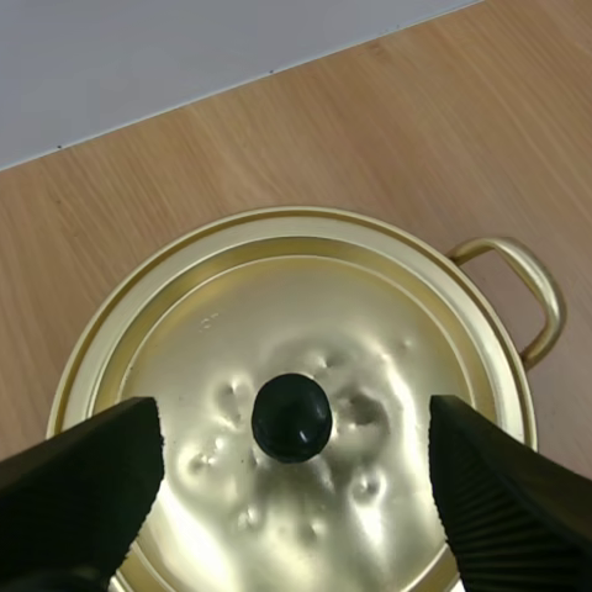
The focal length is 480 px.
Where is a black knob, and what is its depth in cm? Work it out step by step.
Position in the image: (290, 418)
Endpoints: (292, 373), (292, 463)
Size in the image = 463 − 373 = 90 px
Actual size ≈ 3.0 cm
Distance from the camera = focal length × actual size / size in the image = 480 × 3.0 / 90 = 16.0 cm
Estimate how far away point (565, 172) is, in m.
0.300
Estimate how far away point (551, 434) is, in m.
0.245
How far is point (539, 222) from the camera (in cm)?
28.6
